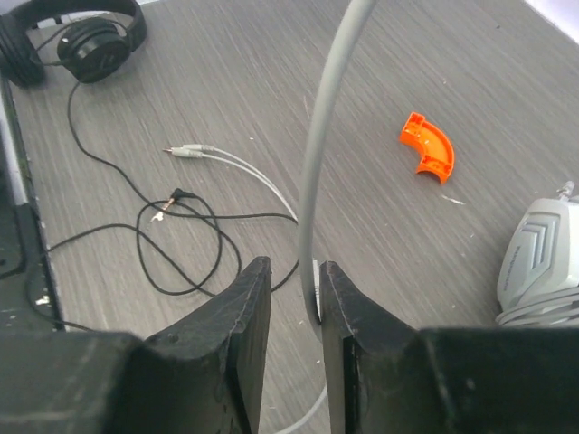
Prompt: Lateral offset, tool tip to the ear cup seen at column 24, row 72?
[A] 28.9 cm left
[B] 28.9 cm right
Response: [A]

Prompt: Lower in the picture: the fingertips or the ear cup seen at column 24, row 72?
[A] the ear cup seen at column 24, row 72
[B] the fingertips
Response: [B]

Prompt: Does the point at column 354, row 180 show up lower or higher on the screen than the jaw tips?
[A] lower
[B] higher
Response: [B]

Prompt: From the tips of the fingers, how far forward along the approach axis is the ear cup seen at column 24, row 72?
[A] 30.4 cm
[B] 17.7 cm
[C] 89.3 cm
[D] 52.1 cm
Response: [A]

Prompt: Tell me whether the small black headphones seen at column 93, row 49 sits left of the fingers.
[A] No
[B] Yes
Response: [B]

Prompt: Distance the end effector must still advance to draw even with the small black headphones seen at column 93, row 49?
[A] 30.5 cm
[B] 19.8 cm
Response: [A]

